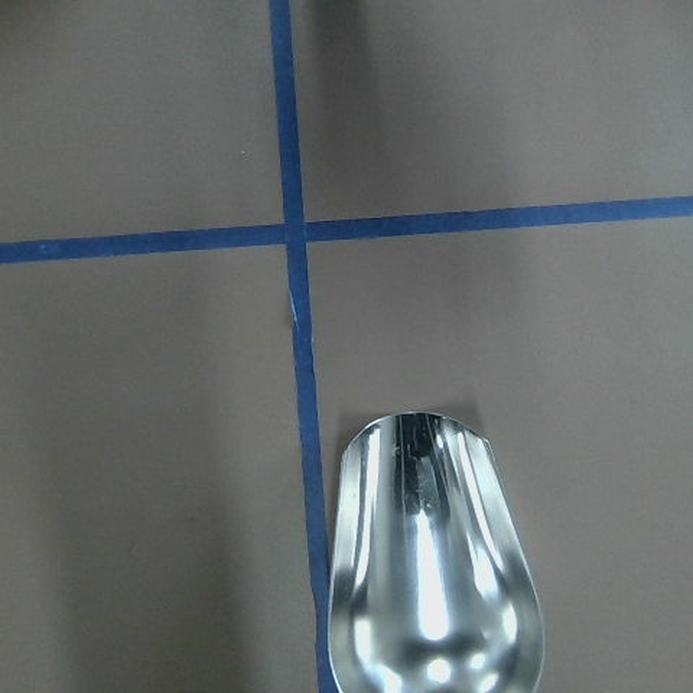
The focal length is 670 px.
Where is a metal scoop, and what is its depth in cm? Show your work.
Location: (433, 602)
Endpoints: (334, 552), (521, 552)
Size in pixels = 521 - 334 = 187 px
Physical size ~ 9.2 cm
Depth = focal length * physical size / size in pixels = 670 * 9.2 / 187 = 33.0 cm
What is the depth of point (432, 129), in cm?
33.6
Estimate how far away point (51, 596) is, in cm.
33.1
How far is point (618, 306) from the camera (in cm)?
34.2
